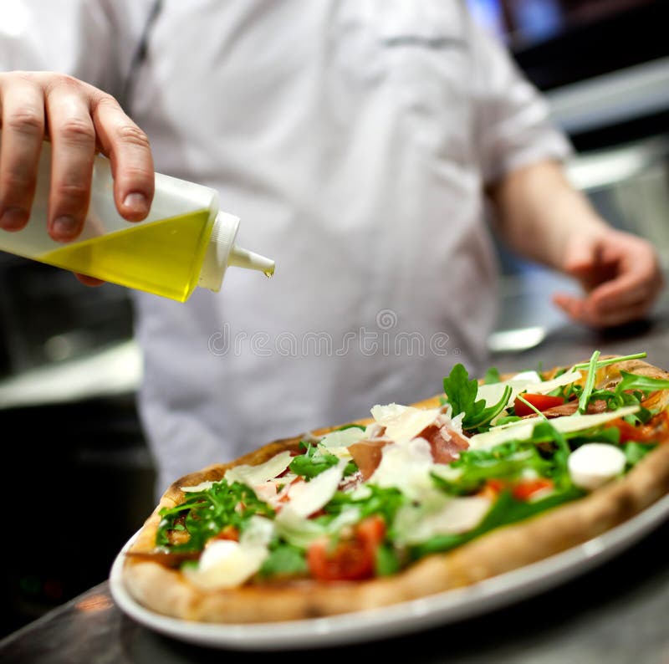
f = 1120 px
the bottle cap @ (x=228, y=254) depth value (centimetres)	56.1
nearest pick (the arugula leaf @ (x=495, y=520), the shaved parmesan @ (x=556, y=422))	arugula leaf
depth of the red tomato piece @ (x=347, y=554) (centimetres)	44.3
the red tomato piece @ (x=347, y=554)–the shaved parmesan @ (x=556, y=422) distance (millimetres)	121
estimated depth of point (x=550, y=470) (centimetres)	47.9
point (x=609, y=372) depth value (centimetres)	60.5
